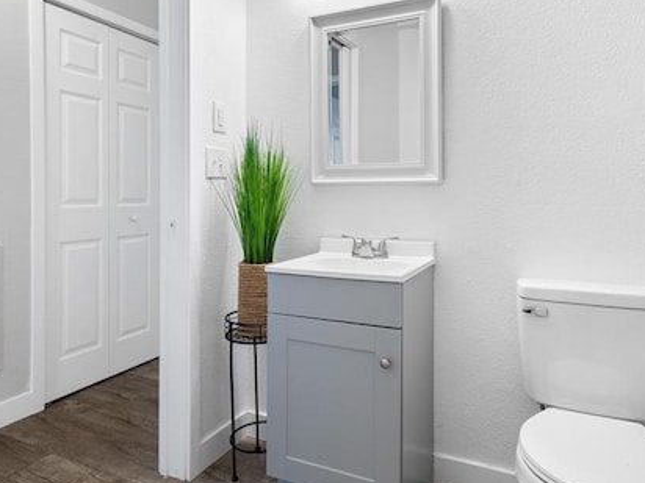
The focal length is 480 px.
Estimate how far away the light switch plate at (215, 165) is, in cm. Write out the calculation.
Edges: (217, 147), (217, 179)
Real span ~ 13.1 cm
Span in the image = 179 - 147 = 32 px
Distance from the camera = focal length * real span / span in the image = 480 * 13.1 / 32 = 196.5 cm
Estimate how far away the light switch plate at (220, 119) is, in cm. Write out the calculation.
Edges: (219, 102), (219, 133)
Real span ~ 12.9 cm
Span in the image = 133 - 102 = 31 px
Distance from the camera = focal length * real span / span in the image = 480 * 12.9 / 31 = 199.7 cm
